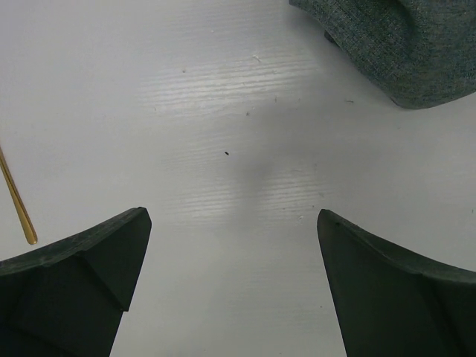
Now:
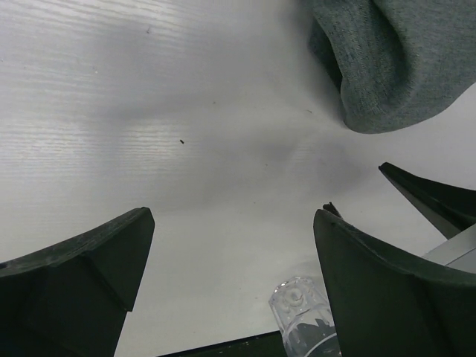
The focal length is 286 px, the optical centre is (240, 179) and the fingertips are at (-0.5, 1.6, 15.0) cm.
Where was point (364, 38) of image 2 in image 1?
[350, 4]
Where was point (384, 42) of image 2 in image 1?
[384, 1]
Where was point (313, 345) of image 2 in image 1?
out of view
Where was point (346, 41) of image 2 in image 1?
[329, 14]
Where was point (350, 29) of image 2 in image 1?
[329, 2]
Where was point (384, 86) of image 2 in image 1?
[401, 44]
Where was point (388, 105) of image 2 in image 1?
[411, 62]
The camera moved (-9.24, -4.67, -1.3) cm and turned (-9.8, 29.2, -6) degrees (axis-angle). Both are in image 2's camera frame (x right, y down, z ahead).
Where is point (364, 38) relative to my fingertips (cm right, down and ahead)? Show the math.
Match in image 1: (350, 4)
Lens distortion: small
Corrected for the turn = (350, 4) rotated by (9.8, -29.2, 6) degrees = (224, -48)
Shift in x = 224 - 364 = -140 px
Pixels from centre = 224 - 240 = -16 px
Depth = (focal length * move right - pixels from centre * move ahead) / shift = (286 * (-9.24) - (-16) * (-1.3)) / (-140) = (-2642.64 - 20.8) / (-140) = -2663.44 / (-140) = 19.0 cm
Right of the camera = (x - centre x) * depth / focal length = (364 - 240) * 19.0 / 286 = 8.2 cm
Down from the camera = (y - centre y) * depth / focal length = (38 - 179) * 19.0 / 286 = -9.4 cm
From the fingertips = (right, down, depth) - fingertips = (8.2, -9.4, 19.0) - (-0.5, 1.6, 15.0) = (8.7, -11.0, 4.0) cm
Would closing now pinch that exact spot? no
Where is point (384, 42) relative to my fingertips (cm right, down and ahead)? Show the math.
Match in image 1: (384, 1)
Lens distortion: small
Corrected for the turn = (384, 1) rotated by (9.8, -29.2, 6) degrees = (254, -36)
Shift in x = 254 - 384 = -130 px
Pixels from centre = 254 - 240 = 14 px
Depth = (focal length * move right - pixels from centre * move ahead) / shift = (286 * (-9.24) - 14 * (-1.3)) / (-130) = (-2642.64 - (-18.2)) / (-130) = -2624.44 / (-130) = 20.2 cm
Right of the camera ≈ 10.4 cm
Down from the camera ≈ -9.8 cm
From the fingertips = (right, down, depth) - fingertips = (10.4, -9.8, 20.2) - (-0.5, 1.6, 15.0) = (10.9, -11.4, 5.2) cm
Would closing now pinch that exact spot? no
